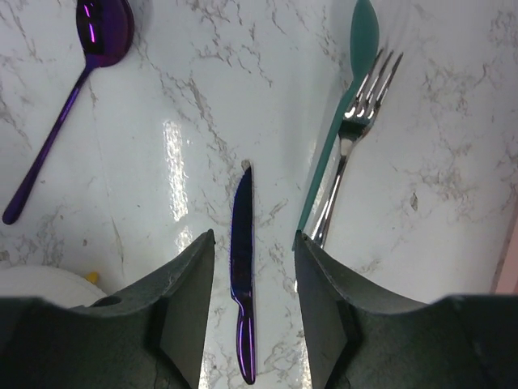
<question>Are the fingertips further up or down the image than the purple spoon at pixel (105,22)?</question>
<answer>down</answer>
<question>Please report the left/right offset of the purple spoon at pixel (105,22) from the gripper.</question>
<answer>0.087m to the left</answer>
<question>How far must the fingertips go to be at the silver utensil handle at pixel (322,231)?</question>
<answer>0.113m</answer>
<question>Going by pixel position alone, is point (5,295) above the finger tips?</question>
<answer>no</answer>
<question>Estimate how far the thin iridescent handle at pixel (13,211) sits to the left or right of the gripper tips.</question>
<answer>0.200m to the left</answer>
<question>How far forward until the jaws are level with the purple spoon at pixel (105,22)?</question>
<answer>0.118m</answer>
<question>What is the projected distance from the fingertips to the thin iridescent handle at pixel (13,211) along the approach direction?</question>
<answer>0.079m</answer>
